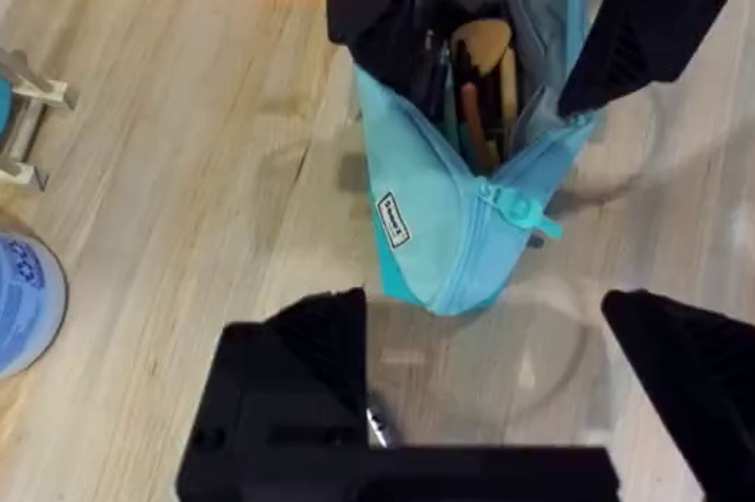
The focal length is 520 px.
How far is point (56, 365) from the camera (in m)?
0.37
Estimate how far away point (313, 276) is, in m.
0.36
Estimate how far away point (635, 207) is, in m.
0.35
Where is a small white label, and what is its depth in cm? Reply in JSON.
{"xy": [389, 212], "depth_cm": 31.8}
